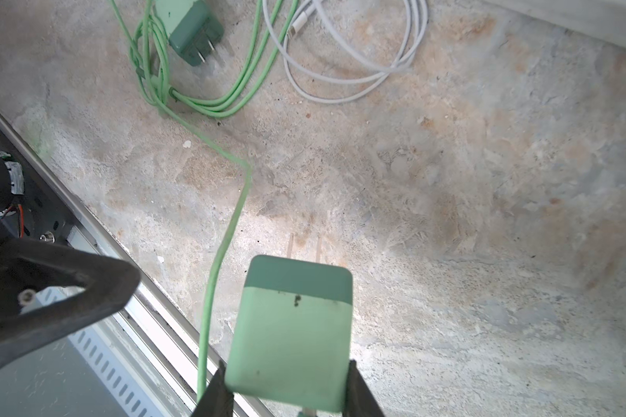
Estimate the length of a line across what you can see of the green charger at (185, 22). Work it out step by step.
True size ≈ 4.0 cm
Edges: (167, 35), (208, 7)
Size in pixels = sqrt((208 - 167)^2 + (35 - 7)^2) = 50 px
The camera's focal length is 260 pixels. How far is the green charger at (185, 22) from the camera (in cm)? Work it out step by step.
Distance = focal length * true size / size in pixels = 260 * 4.0 / 50 = 20.8 cm
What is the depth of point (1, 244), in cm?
11.0
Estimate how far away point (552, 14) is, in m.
0.155
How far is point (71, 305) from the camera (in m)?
0.078
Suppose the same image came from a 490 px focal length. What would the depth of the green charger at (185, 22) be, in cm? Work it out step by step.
Distance = focal length * true size / size in pixels = 490 * 4.0 / 50 = 39.2 cm
